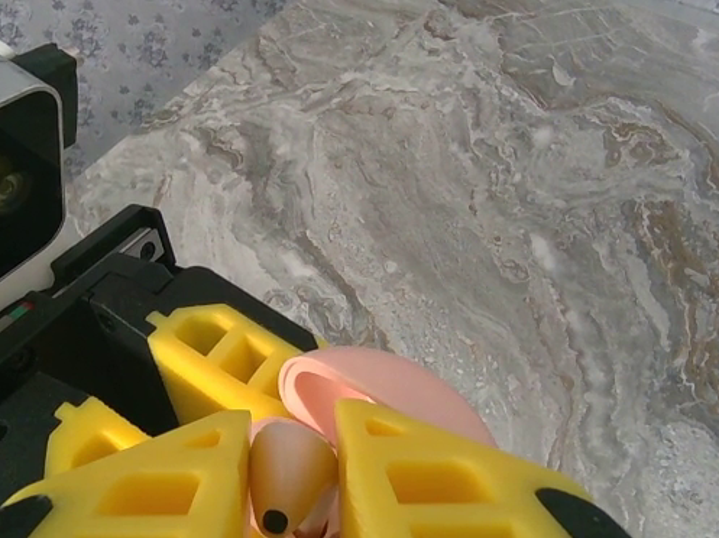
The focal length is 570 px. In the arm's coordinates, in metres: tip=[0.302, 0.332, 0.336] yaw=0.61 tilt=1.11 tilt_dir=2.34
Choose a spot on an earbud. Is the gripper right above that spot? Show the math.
Earbud: pixel (291, 485)
Where the gripper would land: (291, 431)
Offset right in the image ≈ 0.001 m
Offset up in the image ≈ -0.009 m
Image right, in the arm's axes = (cos(yaw), sin(yaw)) = (cos(0.61), sin(0.61)) = (0.820, 0.573)
Image up, in the arm's axes = (-sin(yaw), cos(yaw)) = (-0.573, 0.820)
Move = offset right × image right + offset up × image up = 0.001 × (0.820, 0.573) + (-0.009) × (-0.573, 0.820) = (0.006, -0.007) m
Target = tip + move = (0.302, 0.332) + (0.006, -0.007) = (0.308, 0.325) m
Length of the move = √(0.006² + (-0.007)²) = 0.009 m
Lined up (within 0.02 m)? 0.009 < 0.02, so yes
